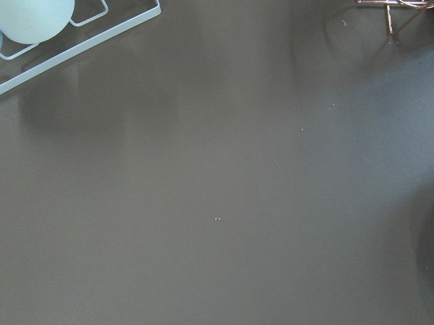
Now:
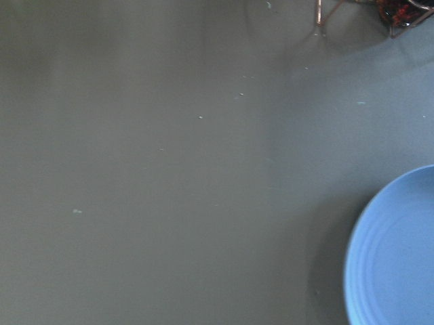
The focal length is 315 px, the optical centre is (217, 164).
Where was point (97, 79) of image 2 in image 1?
[214, 110]
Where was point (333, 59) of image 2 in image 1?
[409, 63]
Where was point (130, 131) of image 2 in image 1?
[247, 149]
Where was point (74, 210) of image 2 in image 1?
[214, 219]
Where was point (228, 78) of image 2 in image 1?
[320, 93]
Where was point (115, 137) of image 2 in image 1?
[236, 155]
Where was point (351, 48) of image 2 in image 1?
[423, 50]
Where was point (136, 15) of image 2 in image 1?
[236, 52]
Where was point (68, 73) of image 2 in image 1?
[191, 108]
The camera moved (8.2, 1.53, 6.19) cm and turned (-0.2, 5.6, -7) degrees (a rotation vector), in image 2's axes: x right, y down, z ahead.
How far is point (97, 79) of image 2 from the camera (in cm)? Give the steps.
Match in image 1: (214, 110)
Lens distortion: small
With the camera's turn undone = (214, 110) rotated by (0.2, -5.6, 7) degrees = (190, 107)
Parallax in x = 190 − 97 = 93 px
Pixels from centre = 190 − 217 = -27 px
Depth = (focal length × move right − pixels from centre × move ahead) / parallax = (315 × 8.2 − (-27) × 6.19) / 93 = (2583 − (-167.13)) / 93 = 2750.13 / 93 = 29.6 cm
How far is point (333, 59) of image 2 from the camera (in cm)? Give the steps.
Match in image 1: (409, 63)
Lens distortion: small
With the camera's turn undone = (409, 63) rotated by (0.2, -5.6, 7) degrees = (379, 88)
Parallax in x = 379 − 333 = 46 px
Pixels from centre = 379 − 217 = 162 px
Depth = (focal length × move right − pixels from centre × move ahead) / parallax = (315 × 8.2 − 162 × 6.19) / 46 = (2583 − 1002.78) / 46 = 1580.22 / 46 = 34.4 cm
